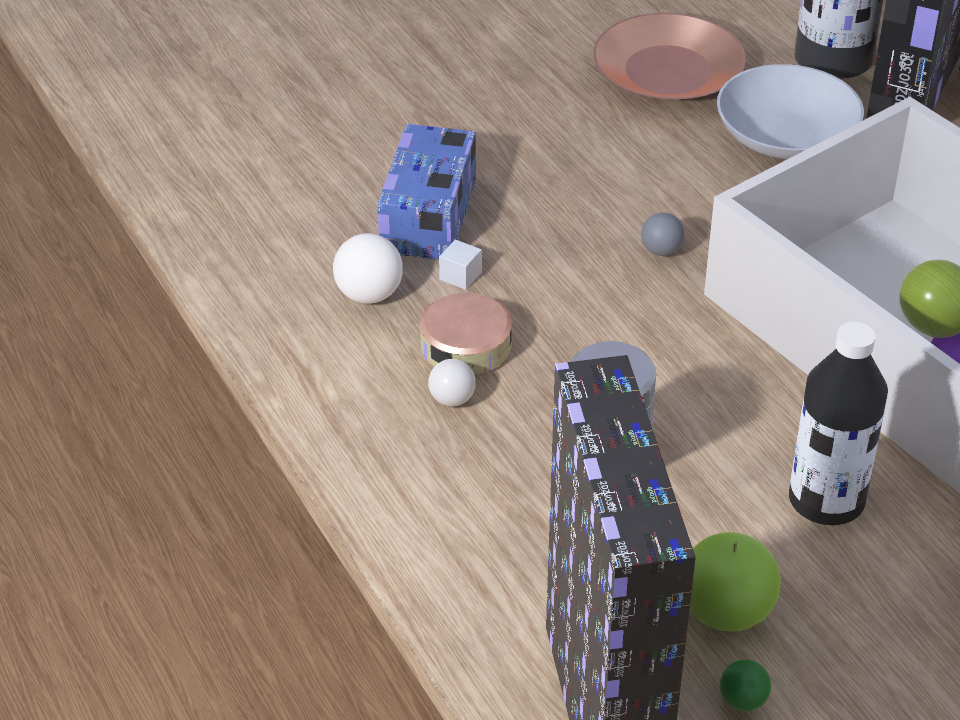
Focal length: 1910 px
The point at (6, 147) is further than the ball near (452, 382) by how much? About 1.36 m.
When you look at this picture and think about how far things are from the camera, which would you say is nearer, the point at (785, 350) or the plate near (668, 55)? The point at (785, 350).
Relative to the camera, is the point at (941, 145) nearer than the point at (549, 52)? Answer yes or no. Yes.
